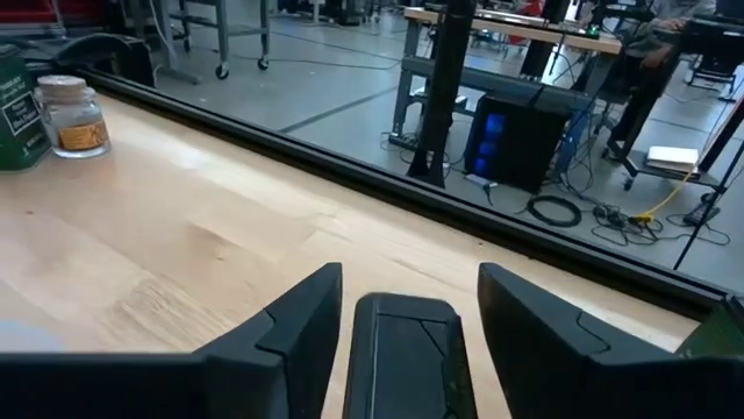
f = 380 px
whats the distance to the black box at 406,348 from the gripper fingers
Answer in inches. 0.8 inches
